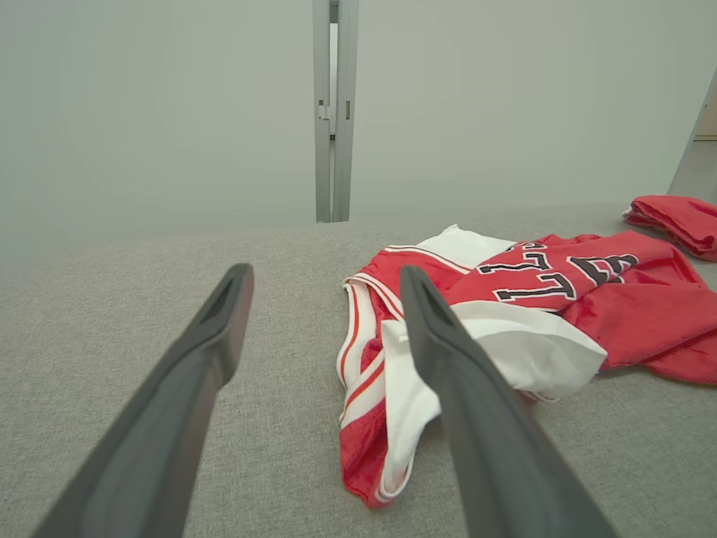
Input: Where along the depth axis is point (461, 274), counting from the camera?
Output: About 14 in.
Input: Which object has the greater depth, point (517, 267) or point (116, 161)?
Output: Point (116, 161).
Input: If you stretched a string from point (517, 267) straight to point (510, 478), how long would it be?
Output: About 11 in.
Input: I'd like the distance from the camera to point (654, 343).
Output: About 11 in.
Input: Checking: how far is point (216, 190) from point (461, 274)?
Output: About 23 in.
